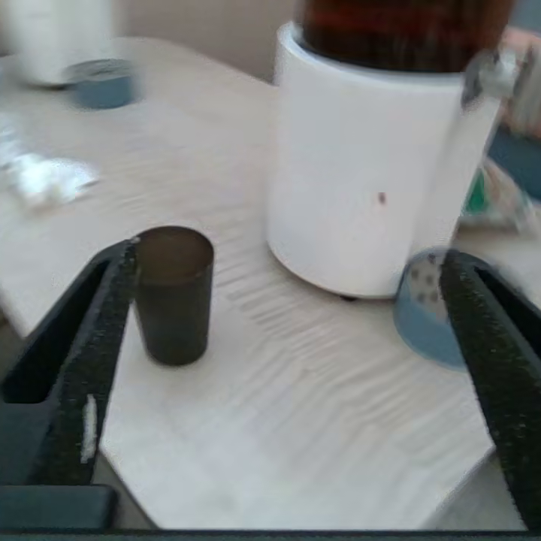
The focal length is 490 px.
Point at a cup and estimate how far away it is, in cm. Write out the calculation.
Location: (174, 249)
Opposite edges: (172, 365), (176, 226)
Span in the image = sqrt((176 - 172)^2 + (365 - 226)^2) = 139 px
Real span: about 13.3 cm
Distance = focal length * real span / span in the image = 490 * 13.3 / 139 = 46.9 cm
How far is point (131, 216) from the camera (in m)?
0.678
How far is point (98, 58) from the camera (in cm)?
98.7
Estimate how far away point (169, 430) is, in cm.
42.5
